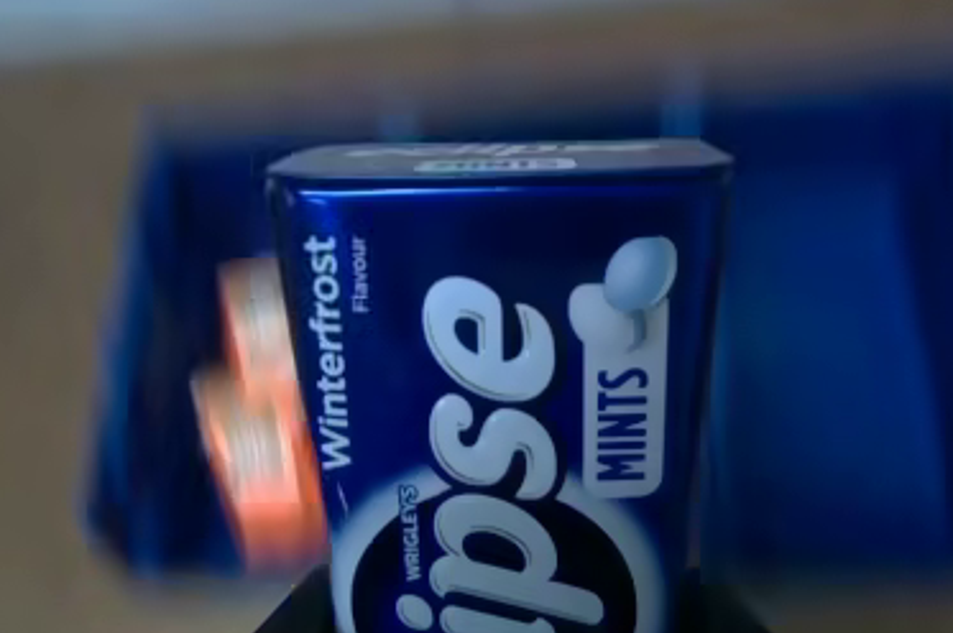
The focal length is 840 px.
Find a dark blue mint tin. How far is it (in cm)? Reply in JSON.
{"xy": [499, 266], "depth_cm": 6.1}
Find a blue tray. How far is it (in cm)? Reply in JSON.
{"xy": [885, 435], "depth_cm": 31.0}
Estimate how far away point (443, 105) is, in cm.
38.9
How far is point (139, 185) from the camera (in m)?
0.295
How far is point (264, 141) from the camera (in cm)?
31.9
